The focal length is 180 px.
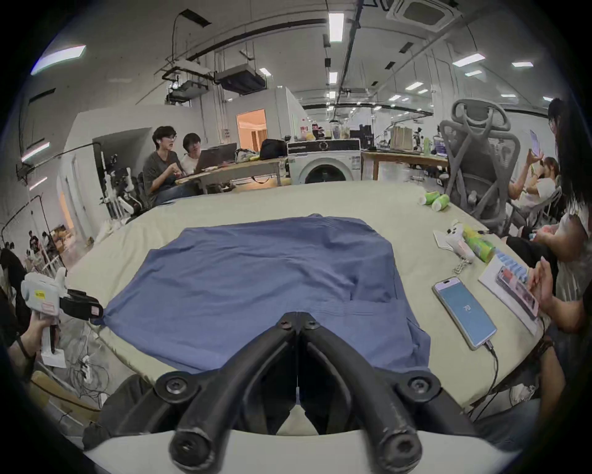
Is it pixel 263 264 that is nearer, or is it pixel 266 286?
pixel 266 286

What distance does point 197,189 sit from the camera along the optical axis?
149.8 centimetres

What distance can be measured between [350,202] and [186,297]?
0.649m

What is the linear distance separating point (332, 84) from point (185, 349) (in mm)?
8930

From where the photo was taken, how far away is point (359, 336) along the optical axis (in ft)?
0.658

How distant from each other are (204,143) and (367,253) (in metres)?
6.692

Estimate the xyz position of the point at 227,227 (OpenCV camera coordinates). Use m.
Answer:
(-0.221, -0.032, 0.538)

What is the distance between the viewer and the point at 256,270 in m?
0.355

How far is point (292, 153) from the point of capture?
1295mm

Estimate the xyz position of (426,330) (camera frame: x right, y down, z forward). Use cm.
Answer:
(19.7, 14.0, 19.1)

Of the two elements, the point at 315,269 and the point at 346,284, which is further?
the point at 315,269

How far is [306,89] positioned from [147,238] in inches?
338.64

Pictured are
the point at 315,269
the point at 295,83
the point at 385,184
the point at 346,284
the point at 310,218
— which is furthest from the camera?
the point at 295,83

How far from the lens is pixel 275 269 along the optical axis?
1.152 ft

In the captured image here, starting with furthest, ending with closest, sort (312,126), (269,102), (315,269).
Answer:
(269,102) → (312,126) → (315,269)

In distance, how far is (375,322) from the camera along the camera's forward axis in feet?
0.705

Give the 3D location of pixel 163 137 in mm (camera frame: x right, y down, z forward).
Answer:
(-1244, -930, 1157)

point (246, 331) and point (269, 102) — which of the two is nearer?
point (246, 331)

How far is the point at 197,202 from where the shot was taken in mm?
1029

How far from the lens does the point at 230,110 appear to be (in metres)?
4.954

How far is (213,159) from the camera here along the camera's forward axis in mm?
1349

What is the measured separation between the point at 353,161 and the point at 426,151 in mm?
747

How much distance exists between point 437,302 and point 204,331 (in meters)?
0.391
